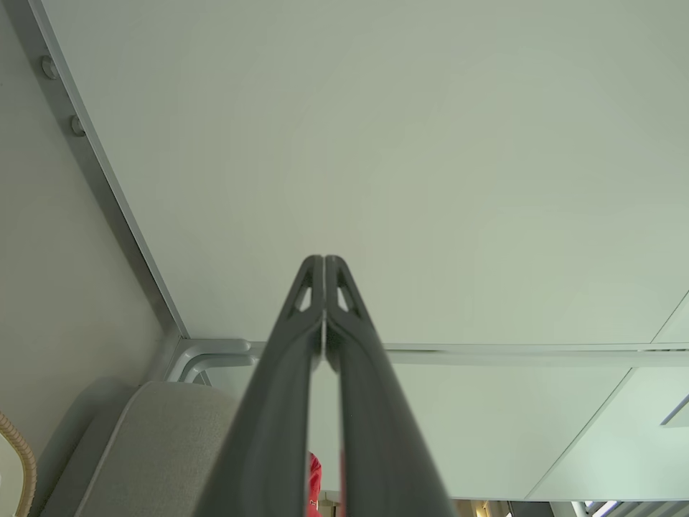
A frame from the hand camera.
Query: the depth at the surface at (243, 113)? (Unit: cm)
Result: 52.2 cm
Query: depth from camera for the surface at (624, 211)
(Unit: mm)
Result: 615 mm
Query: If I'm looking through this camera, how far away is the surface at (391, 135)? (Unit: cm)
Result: 54.4 cm
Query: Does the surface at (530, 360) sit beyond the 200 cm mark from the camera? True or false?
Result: false
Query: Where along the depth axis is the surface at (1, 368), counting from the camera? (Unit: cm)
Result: 44.5 cm
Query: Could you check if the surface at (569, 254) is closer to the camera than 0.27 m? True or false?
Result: false
